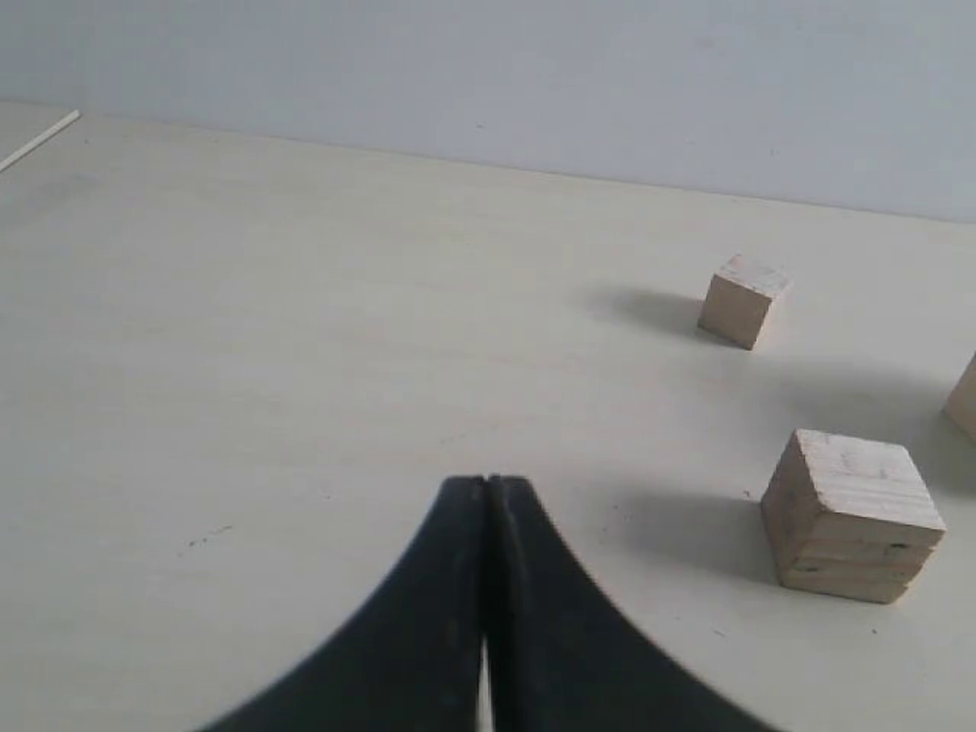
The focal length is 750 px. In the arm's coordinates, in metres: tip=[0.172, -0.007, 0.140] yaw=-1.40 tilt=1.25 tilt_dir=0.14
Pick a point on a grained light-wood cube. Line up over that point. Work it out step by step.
Grained light-wood cube: pixel (856, 526)
Where the gripper would land: below the image
Error right in the image ≈ 0.161 m
Error up in the image ≈ 0.115 m
Image right, in the arm's axes = (cos(yaw), sin(yaw)) = (cos(-1.40), sin(-1.40)) = (0.170, -0.985)
Image up, in the arm's axes = (-sin(yaw), cos(yaw)) = (0.985, 0.170)
Move = error right × image right + error up × image up = 0.161 × (0.170, -0.985) + 0.115 × (0.985, 0.170) = (0.141, -0.139) m
Target = tip + move = (0.172, -0.007) + (0.141, -0.139) = (0.313, -0.146) m
Distance to move = √(0.141² + (-0.139)²) = 0.198 m
Already lined up (within 0.02 m)? 0.198 ≥ 0.02, so no
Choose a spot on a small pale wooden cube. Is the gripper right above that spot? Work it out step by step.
Small pale wooden cube: pixel (748, 288)
Where the gripper would land: below the image
Error right in the image ≈ 0.173 m
Error up in the image ≈ 0.301 m
Image right, in the arm's axes = (cos(yaw), sin(yaw)) = (cos(-1.40), sin(-1.40)) = (0.170, -0.985)
Image up, in the arm's axes = (-sin(yaw), cos(yaw)) = (0.985, 0.170)
Move = error right × image right + error up × image up = 0.173 × (0.170, -0.985) + 0.301 × (0.985, 0.170) = (0.326, -0.119) m
Target = tip + move = (0.172, -0.007) + (0.326, -0.119) = (0.498, -0.126) m
Distance to move = √(0.326² + (-0.119)²) = 0.347 m
Lined up (within 0.02 m)? 0.347 ≥ 0.02, so no
